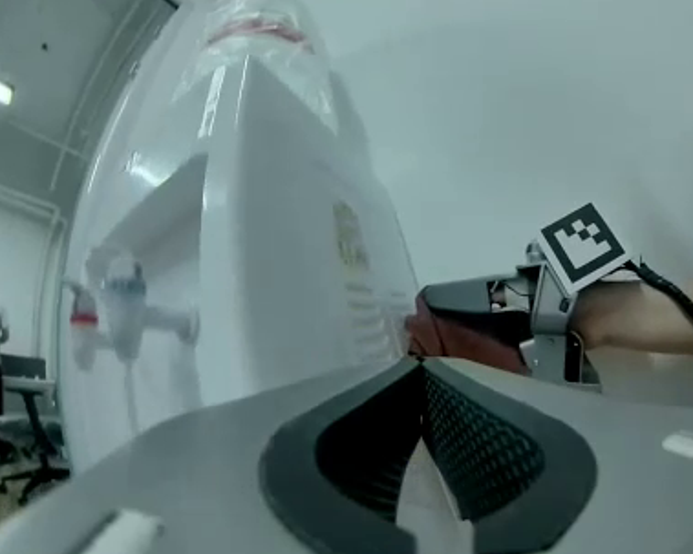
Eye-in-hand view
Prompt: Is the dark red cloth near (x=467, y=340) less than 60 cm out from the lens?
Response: Yep

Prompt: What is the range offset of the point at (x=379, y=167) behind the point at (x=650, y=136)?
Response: 24.3 cm

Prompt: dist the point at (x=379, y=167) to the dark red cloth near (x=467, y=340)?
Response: 31.3 cm

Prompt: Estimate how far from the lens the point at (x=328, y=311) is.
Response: 18.4 cm

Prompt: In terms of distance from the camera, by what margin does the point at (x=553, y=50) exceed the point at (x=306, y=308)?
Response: 10.2 cm

